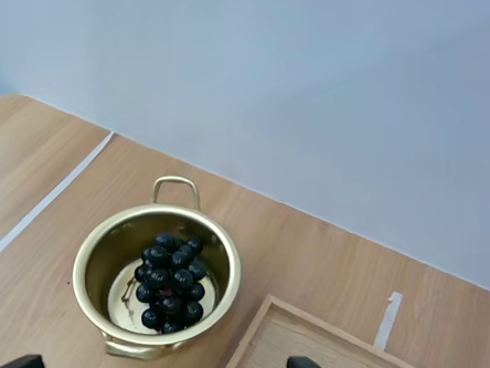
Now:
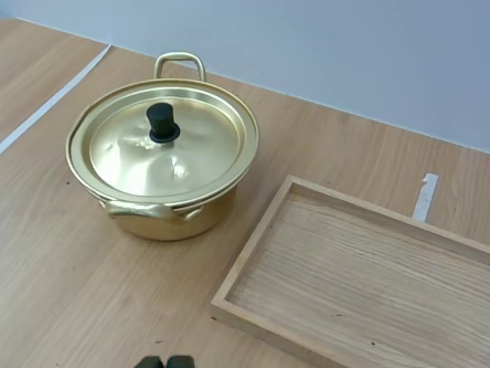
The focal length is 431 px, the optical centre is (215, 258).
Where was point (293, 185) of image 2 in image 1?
[271, 305]
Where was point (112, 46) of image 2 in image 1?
[114, 134]
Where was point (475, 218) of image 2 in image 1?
[431, 341]
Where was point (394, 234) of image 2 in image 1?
[358, 358]
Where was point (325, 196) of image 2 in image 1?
[299, 318]
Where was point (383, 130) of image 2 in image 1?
[358, 244]
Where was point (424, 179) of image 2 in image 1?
[390, 298]
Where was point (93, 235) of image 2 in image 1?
[89, 341]
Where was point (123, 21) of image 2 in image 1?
[125, 116]
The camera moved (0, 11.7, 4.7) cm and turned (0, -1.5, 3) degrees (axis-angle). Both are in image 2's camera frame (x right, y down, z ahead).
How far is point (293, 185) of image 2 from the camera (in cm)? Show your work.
Match in image 1: (271, 305)
Lens distortion: small
Without the rotation = (271, 305) rotated by (0, 1.5, -3) degrees = (285, 302)
Disparity in y = 302 - 185 = 117 px
Pixels from centre = 302 - 258 = 44 px
Depth = (focal length * move down - pixels from centre * move ahead) / disparity = (431 * 11.7 - 44 * 4.7) / 117 = (5042.7 - 206.8) / 117 = 4835.9 / 117 = 41.3 cm
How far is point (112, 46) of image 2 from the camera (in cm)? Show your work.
Match in image 1: (114, 134)
Lens distortion: small
Without the rotation = (114, 134) rotated by (0, 1.5, -3) degrees = (120, 140)
Disparity in y = 140 - 46 = 94 px
Pixels from centre = 140 - 258 = -118 px
Depth = (focal length * move down - pixels from centre * move ahead) / disparity = (431 * 11.7 - (-118) * 4.7) / 94 = (5042.7 - (-554.6)) / 94 = 5597.3 / 94 = 59.5 cm
